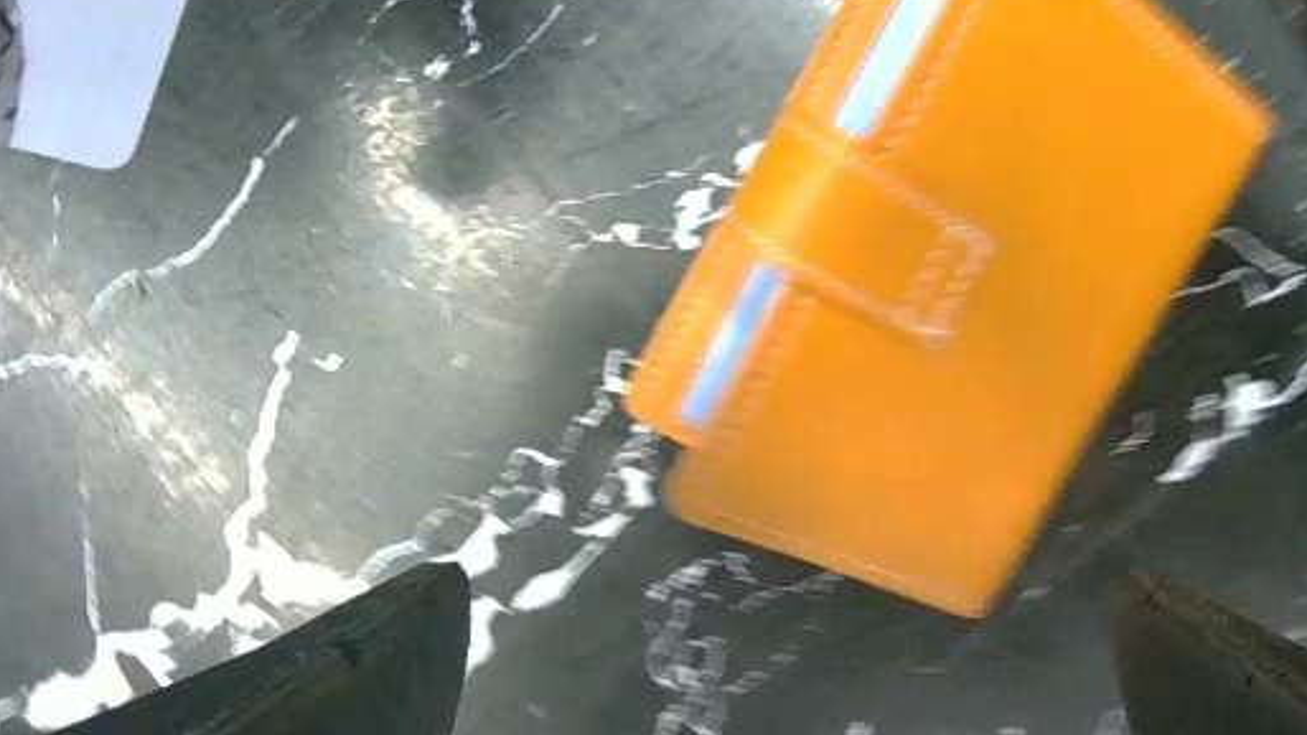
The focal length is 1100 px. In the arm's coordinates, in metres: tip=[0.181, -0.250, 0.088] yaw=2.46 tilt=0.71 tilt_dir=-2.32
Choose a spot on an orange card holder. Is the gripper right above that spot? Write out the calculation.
Orange card holder: pixel (992, 184)
Going straight down, the gripper lands at: (778, 539)
Error right in the picture ≈ 0.033 m
Error up in the picture ≈ 0.056 m
Picture right, in the arm's axes = (cos(yaw), sin(yaw)) = (cos(2.46), sin(2.46)) = (-0.777, 0.630)
Picture up, in the arm's axes = (-sin(yaw), cos(yaw)) = (-0.630, -0.777)
Move = error right · picture right + error up · picture up = 0.033 · (-0.777, 0.630) + 0.056 · (-0.630, -0.777) = (-0.061, -0.023) m
Goal = tip + move = (0.181, -0.250) + (-0.061, -0.023) = (0.120, -0.273) m
Distance to move = √((-0.061)² + (-0.023)²) = 0.065 m
Lined up (within 0.02 m)? 0.065 ≥ 0.02, so no
